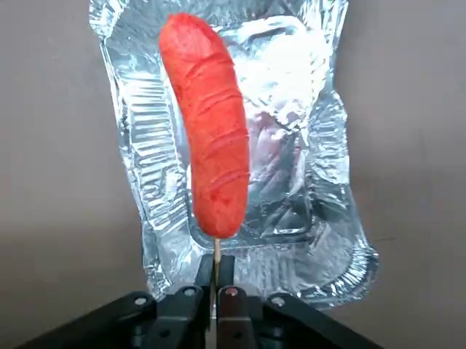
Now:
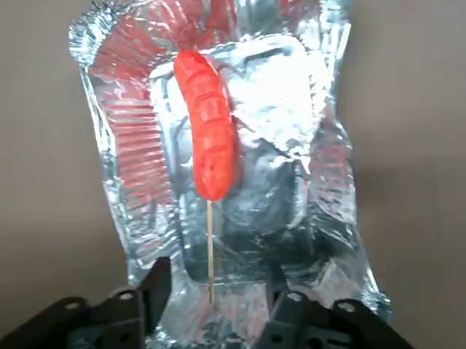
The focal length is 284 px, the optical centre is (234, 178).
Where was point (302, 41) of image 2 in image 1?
[304, 21]
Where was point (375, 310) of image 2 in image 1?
[364, 264]
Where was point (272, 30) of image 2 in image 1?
[276, 11]
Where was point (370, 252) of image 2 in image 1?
[361, 219]
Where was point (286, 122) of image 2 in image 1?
[287, 97]
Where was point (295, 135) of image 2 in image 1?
[295, 109]
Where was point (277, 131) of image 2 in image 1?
[278, 105]
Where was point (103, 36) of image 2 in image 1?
[121, 10]
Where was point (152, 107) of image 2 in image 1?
[162, 82]
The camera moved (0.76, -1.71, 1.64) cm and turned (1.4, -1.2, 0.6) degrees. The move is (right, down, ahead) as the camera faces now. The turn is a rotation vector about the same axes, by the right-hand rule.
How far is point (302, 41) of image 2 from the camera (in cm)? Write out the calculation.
Same point in image 1: (304, 21)
Lens distortion: small
With the camera's turn undone = (304, 21) rotated by (-1.4, 1.2, -0.6) degrees = (308, 28)
Shift in y = 28 - 41 = -13 px
Pixels from centre = 28 - 178 = -150 px
Depth = (focal length * move down - pixels from centre * move ahead) / shift = (284 * (-1.71) - (-150) * 1.64) / (-13) = (-485.64 - (-246)) / (-13) = -239.64 / (-13) = 18.4 cm
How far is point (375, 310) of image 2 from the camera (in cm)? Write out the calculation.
Same point in image 1: (364, 264)
Lens distortion: small
With the camera's turn undone = (364, 264) rotated by (-1.4, 1.2, -0.6) degrees = (373, 271)
Shift in y = 271 - 310 = -39 px
Pixels from centre = 271 - 178 = 93 px
Depth = (focal length * move down - pixels from centre * move ahead) / shift = (284 * (-1.71) - 93 * 1.64) / (-39) = (-485.64 - 152.52) / (-39) = -638.16 / (-39) = 16.4 cm
